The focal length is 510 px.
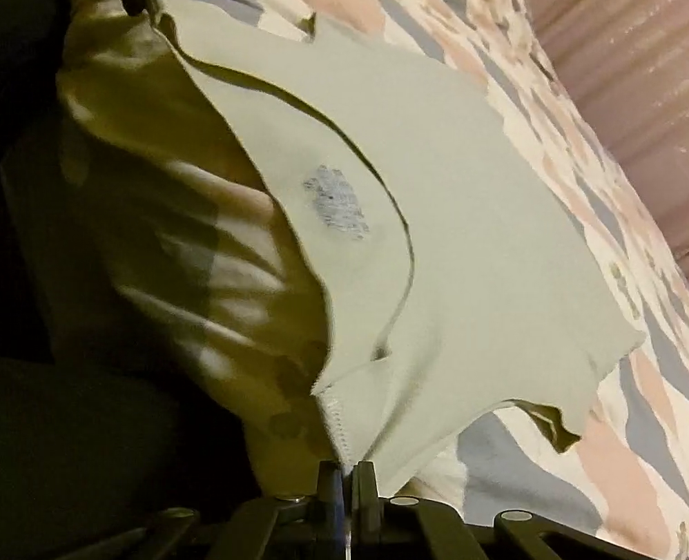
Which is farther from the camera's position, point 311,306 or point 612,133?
point 612,133

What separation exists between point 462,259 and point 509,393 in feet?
0.281

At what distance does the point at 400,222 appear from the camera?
0.903 feet

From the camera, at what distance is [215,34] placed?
25.8 centimetres

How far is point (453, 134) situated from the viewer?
16.00 inches

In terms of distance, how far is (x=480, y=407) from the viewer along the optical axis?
22.8 cm

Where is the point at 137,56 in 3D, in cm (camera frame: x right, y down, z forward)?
(-10.9, -12.3, 24.2)

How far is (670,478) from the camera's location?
384 mm

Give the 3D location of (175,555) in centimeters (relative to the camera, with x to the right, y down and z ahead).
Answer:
(-2.8, 4.4, 7.2)

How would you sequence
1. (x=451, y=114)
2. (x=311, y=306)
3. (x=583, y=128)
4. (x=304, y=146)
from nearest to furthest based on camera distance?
(x=311, y=306) → (x=304, y=146) → (x=451, y=114) → (x=583, y=128)

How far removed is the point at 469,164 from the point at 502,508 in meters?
0.266

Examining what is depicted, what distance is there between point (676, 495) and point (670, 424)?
6.63 inches

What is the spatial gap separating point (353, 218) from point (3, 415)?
0.595 feet

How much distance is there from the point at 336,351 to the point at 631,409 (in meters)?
0.348

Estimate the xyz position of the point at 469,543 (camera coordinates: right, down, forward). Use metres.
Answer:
(0.021, 0.043, 0.076)

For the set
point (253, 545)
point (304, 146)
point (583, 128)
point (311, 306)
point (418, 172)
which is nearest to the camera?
point (253, 545)

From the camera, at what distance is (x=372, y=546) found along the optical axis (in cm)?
9.1

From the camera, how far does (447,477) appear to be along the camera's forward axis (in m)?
0.208

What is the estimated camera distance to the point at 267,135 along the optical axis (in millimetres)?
244

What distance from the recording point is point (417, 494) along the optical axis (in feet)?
0.646

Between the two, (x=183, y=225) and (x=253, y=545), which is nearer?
(x=253, y=545)

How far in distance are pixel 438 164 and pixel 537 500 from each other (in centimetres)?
22.8
